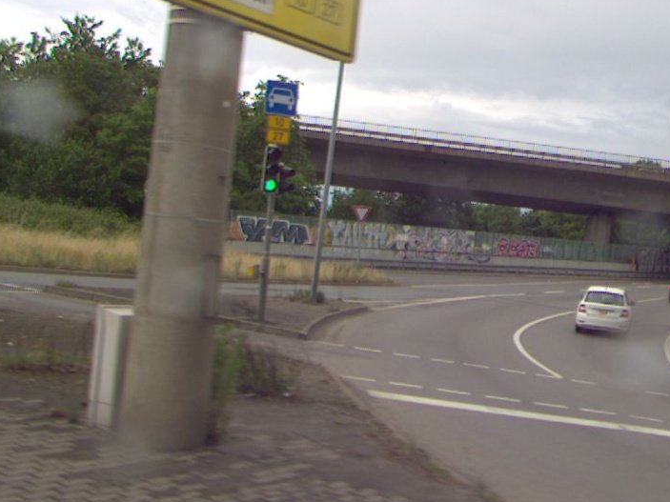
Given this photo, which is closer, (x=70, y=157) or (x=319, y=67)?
(x=319, y=67)

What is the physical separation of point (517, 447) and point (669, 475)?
4.85 ft

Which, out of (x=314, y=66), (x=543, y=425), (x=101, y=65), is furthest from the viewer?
(x=101, y=65)

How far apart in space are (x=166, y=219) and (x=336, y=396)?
391cm

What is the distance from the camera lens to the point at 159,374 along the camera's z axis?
6588 mm

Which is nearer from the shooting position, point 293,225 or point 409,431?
point 409,431

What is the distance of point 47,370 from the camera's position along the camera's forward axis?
920 cm

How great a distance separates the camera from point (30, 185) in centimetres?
4598

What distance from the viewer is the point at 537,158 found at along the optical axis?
3043 inches

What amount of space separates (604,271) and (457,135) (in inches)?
640

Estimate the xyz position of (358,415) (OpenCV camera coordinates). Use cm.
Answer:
(24, 151, 897)

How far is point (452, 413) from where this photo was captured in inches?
422

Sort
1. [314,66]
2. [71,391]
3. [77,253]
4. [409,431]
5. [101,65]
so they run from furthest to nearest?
[101,65]
[77,253]
[314,66]
[409,431]
[71,391]

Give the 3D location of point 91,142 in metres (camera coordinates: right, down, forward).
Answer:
(-11.96, -5.21, 49.88)

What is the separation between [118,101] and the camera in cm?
5168

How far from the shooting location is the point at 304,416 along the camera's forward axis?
27.9 ft

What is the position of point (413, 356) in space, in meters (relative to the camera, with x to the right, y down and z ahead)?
(1.44, 1.84, 16.98)

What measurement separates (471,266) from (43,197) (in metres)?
28.2

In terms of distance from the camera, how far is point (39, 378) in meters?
8.80

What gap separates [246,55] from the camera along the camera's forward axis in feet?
58.4

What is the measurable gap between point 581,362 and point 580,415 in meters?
8.84

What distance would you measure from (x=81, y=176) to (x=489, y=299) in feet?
67.5

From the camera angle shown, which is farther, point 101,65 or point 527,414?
point 101,65
